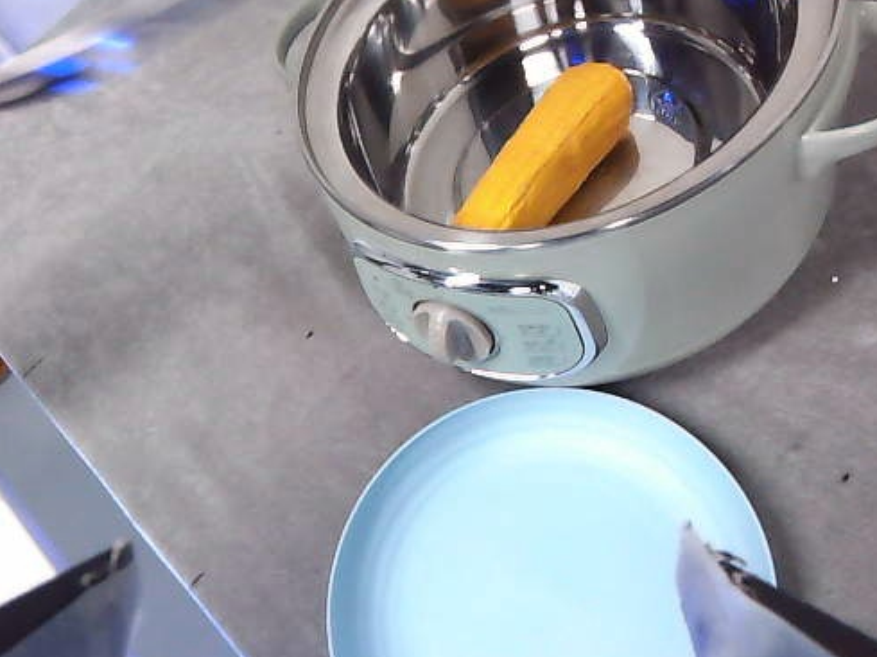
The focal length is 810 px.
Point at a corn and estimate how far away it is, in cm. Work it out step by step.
Position in the image: (547, 148)
Edges: (516, 129), (581, 183)
Size in pixels = √((581 - 516)² + (183 - 129)²) = 85 px
Actual size ≈ 4.2 cm
Distance = focal length × actual size / size in pixels = 810 × 4.2 / 85 = 40.0 cm
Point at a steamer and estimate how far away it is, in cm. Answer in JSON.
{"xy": [580, 180], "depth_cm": 40.4}
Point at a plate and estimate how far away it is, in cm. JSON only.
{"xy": [544, 602], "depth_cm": 37.5}
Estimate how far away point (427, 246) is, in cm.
32.7
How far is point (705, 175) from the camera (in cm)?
29.4
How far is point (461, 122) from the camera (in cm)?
45.8
